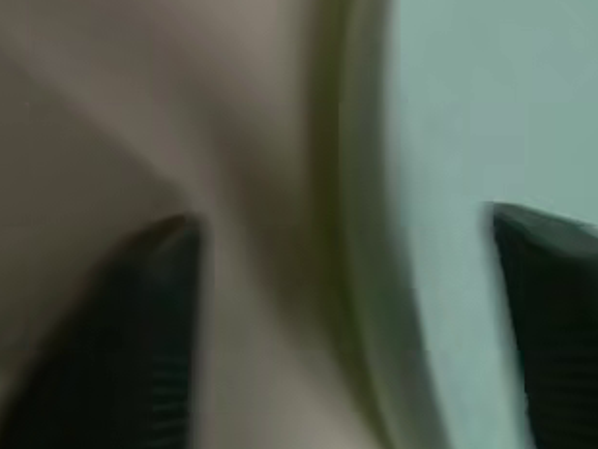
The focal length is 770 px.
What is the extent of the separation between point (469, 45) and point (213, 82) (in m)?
0.058

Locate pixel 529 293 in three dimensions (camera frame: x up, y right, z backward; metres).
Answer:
(-0.008, 0.027, -0.090)

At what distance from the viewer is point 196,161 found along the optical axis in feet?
0.360

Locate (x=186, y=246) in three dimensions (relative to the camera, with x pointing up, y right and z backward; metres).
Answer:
(-0.003, -0.014, -0.092)

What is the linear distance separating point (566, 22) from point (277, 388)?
0.114 m

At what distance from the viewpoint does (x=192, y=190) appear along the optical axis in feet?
0.356

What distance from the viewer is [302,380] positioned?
115mm

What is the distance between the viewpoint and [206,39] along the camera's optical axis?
0.113 m

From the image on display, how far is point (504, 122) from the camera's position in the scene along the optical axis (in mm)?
154

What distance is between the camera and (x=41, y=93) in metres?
0.095

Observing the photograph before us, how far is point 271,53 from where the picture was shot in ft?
0.398

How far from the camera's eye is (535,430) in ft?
0.288

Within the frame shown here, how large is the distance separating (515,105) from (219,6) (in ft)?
0.235

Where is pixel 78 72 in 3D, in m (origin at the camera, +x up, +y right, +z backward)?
(0.020, -0.029, -0.099)

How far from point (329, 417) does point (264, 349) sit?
0.016m

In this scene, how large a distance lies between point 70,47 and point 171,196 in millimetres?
24

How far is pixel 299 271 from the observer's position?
0.119 meters
